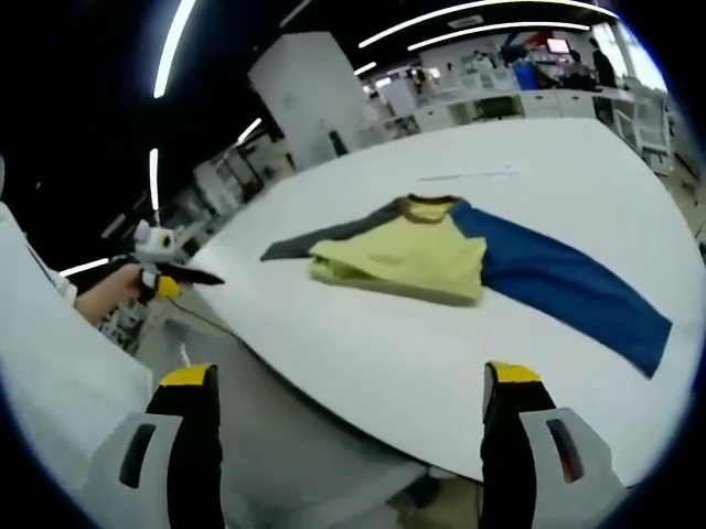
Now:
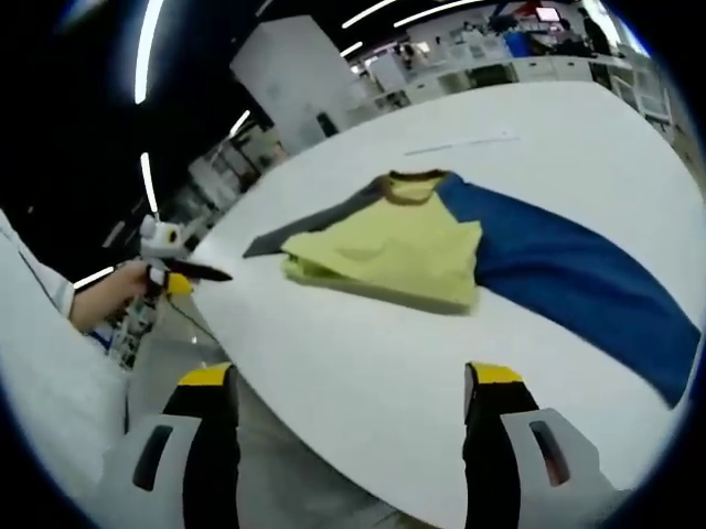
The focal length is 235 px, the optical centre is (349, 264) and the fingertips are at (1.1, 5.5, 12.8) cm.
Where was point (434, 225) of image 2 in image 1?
[446, 240]
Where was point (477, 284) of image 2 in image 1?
[482, 285]
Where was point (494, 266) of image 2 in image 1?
[496, 271]
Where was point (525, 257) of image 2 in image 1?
[522, 265]
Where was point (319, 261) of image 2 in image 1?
[353, 264]
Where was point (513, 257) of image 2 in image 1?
[512, 265]
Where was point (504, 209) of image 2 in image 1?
[506, 231]
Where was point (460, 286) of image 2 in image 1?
[468, 286]
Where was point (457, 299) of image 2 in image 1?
[466, 294]
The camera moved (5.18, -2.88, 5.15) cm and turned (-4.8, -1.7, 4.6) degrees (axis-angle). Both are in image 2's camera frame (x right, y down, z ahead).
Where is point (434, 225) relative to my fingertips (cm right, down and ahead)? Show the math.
Match in image 1: (446, 240)
Lens distortion: too large to triangulate
Depth ≈ 29.1 cm
Right of the camera ≈ 11.0 cm
Down from the camera ≈ -5.1 cm
From the fingertips = (right, down, depth) - fingertips = (11.0, -5.1, 29.1) - (1.1, 5.5, 12.8) = (9.9, -10.6, 16.3) cm
If I closed now, would that point be between the fingertips? no
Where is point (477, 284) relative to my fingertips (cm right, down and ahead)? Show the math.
Match in image 1: (482, 285)
Lens distortion: large, but it has little effect on this depth
With the camera's turn undone = (482, 285) rotated by (4.8, 1.7, -4.6) degrees = (492, 254)
Shift in y = 254 - 284 = -30 px
Pixels from centre = 254 - 264 = -10 px
Depth = (focal length × move down - pixels from centre × move ahead) / shift = (235 × (-2.88) - (-10) × 5.15) / (-30) = (-676.8 - (-51.5)) / (-30) = -625.3 / (-30) = 20.8 cm
Right of the camera ≈ 12.6 cm
Down from the camera ≈ 2.0 cm
From the fingertips = (right, down, depth) - fingertips = (12.6, 2.0, 20.8) - (1.1, 5.5, 12.8) = (11.5, -3.5, 8.0) cm
If I closed now, would that point be between the fingertips? no
